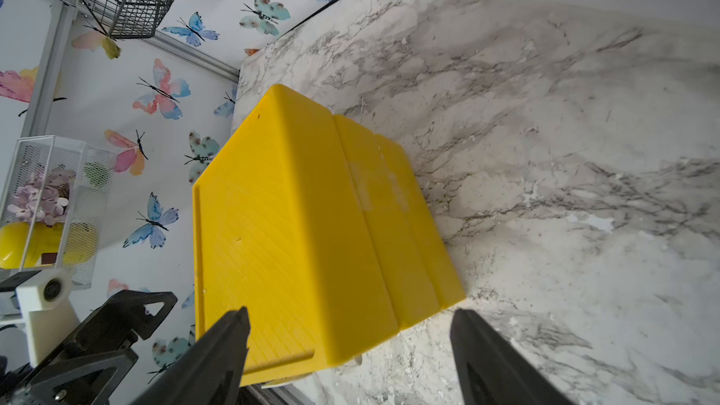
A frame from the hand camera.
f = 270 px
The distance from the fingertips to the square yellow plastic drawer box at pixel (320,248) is 8 cm.
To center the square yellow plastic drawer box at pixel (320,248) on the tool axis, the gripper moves 2 cm left and 3 cm down.
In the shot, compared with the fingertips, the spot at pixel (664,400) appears lower.
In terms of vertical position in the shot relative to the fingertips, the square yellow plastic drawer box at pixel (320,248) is further up.
